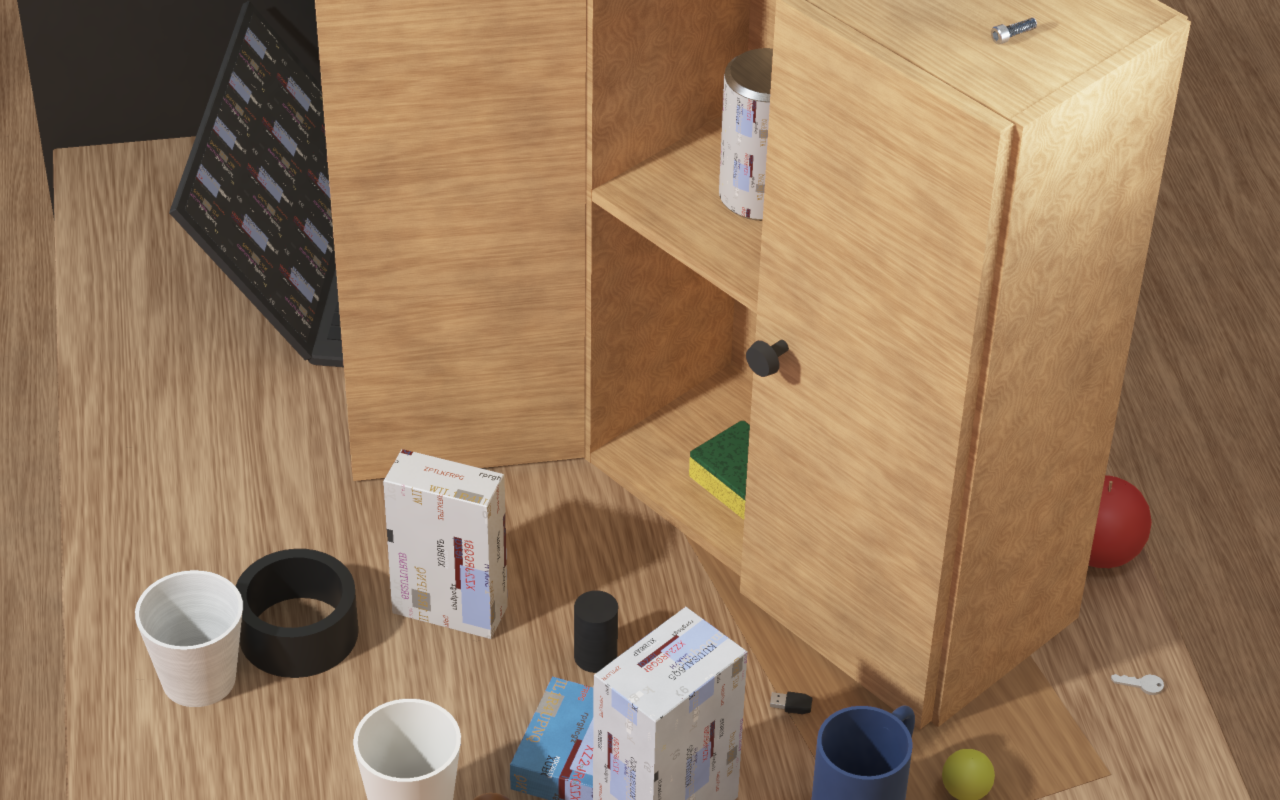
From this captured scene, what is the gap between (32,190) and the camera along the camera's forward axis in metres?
4.070

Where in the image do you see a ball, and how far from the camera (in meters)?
[968, 774], 2.038 meters

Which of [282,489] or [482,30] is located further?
[282,489]

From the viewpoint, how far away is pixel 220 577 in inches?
83.10

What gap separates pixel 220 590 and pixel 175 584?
0.035 metres

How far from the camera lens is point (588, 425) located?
7.542 ft

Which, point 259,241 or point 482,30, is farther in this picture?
point 259,241

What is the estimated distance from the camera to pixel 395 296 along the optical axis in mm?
2169

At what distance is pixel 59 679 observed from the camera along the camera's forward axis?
132.48 inches

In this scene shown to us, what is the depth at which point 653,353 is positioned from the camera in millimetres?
2308

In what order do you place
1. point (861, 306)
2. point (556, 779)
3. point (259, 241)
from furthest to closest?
point (259, 241)
point (556, 779)
point (861, 306)

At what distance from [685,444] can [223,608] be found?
43.8 cm

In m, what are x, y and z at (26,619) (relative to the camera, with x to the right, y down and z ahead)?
(-0.780, 0.279, 3.437)

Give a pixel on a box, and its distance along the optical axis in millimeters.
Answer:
(558,745), 2059 millimeters

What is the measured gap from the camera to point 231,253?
2351mm

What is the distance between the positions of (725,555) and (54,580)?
1504 millimetres

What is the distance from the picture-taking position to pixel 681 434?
2.339 m

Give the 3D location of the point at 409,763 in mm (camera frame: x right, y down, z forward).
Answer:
(-173, 273, 2031)

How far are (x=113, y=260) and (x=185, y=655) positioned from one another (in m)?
0.574
